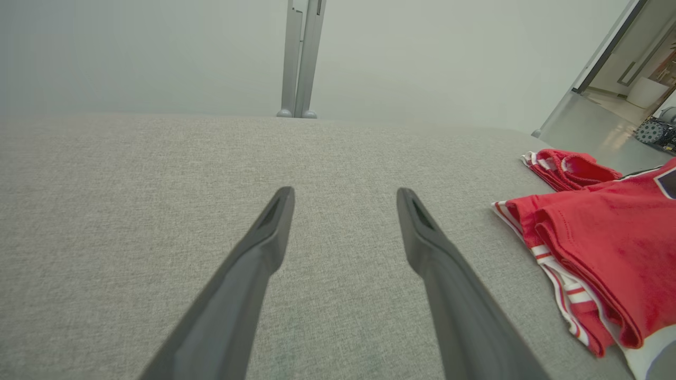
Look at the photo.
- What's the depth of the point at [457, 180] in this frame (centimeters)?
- 32.1 centimeters
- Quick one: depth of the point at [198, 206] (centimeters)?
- 21.0 centimeters
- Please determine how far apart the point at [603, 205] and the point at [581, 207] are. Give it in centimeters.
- 2.6 centimeters
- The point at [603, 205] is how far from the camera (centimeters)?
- 24.2 centimeters
